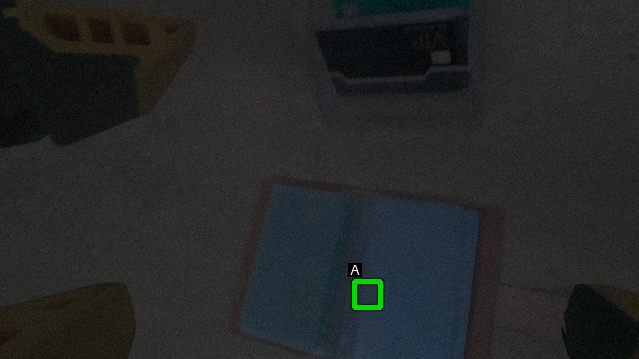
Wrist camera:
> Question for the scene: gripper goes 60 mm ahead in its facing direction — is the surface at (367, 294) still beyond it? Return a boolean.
true
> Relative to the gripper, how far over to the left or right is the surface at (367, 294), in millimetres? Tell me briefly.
Should be 9 mm to the right.
